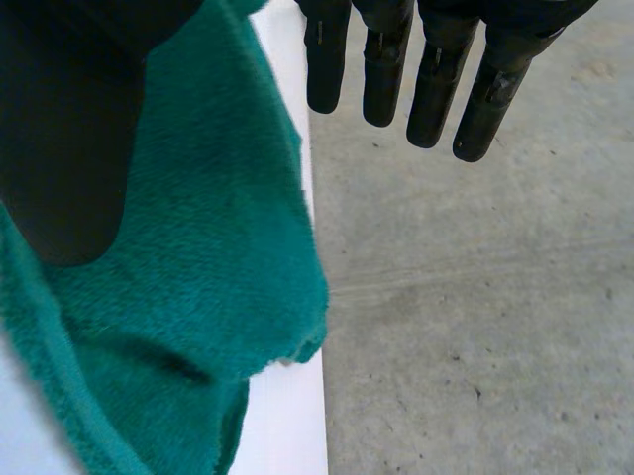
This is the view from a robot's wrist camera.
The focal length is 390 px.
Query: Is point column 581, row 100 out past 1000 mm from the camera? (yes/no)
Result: No
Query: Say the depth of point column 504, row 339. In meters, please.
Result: Close to 0.421 m.
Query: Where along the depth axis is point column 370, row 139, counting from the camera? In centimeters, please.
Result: That's 58.3 cm.
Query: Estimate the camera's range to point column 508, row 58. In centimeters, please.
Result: 10.5 cm, roughly.
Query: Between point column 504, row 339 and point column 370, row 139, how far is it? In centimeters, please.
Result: Around 32.7 cm, point to point.
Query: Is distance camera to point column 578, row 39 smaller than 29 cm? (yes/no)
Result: No
